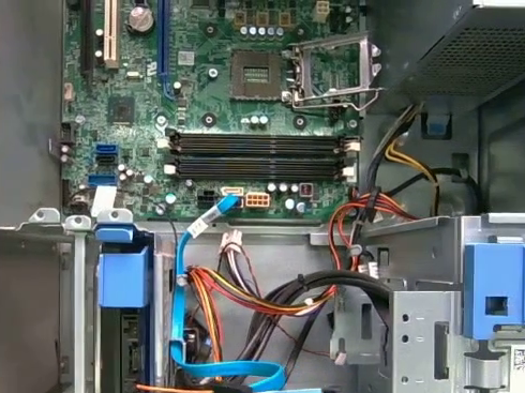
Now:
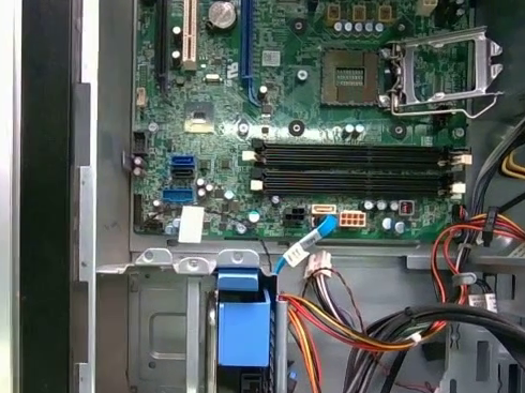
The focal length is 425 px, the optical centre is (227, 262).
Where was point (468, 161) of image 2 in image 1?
[357, 147]
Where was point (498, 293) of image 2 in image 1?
[381, 263]
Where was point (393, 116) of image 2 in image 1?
[294, 109]
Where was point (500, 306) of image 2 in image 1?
[381, 273]
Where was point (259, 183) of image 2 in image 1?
[172, 167]
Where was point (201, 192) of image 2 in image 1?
[123, 176]
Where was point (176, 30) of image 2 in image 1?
[98, 32]
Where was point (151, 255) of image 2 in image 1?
[42, 214]
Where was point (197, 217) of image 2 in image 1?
[109, 195]
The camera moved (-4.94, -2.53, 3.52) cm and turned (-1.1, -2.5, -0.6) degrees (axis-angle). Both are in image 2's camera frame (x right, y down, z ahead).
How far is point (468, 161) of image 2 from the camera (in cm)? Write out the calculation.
Match in image 1: (357, 147)
Lens distortion: small
With the camera's turn undone = (357, 147) rotated by (1.1, 2.5, 0.6) degrees = (380, 138)
Parallax in x = 380 - 468 = -88 px
Pixels from centre = 380 - 227 = 153 px
Depth = (focal length * move right - pixels from centre * move ahead) / parallax = (425 * (-4.94) - 153 * 3.52) / (-88) = (-2099.5 - 538.56) / (-88) = -2638.06 / (-88) = 30.0 cm
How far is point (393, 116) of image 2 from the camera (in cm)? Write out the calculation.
Match in image 1: (294, 109)
Lens distortion: small
With the camera's turn undone = (294, 109) rotated by (1.1, 2.5, 0.6) degrees = (315, 99)
Parallax in x = 315 - 393 = -78 px
Pixels from centre = 315 - 227 = 88 px
Depth = (focal length * move right - pixels from centre * move ahead) / parallax = (425 * (-4.94) - 88 * 3.52) / (-78) = (-2099.5 - 309.76) / (-78) = -2409.26 / (-78) = 30.9 cm
